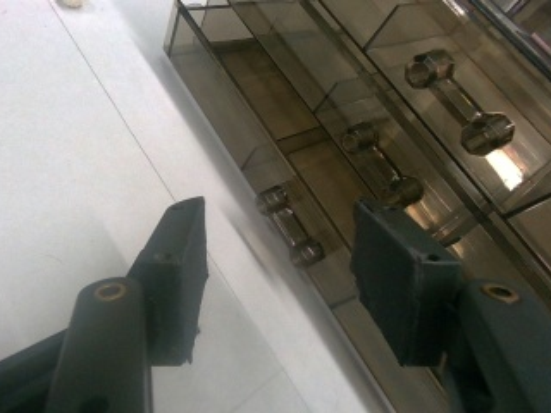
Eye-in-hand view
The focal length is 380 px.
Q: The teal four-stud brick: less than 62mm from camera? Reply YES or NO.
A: Not found
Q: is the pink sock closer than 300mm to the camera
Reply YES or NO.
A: No pink sock in this image
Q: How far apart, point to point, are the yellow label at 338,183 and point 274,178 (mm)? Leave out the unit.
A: Yellow label not visible
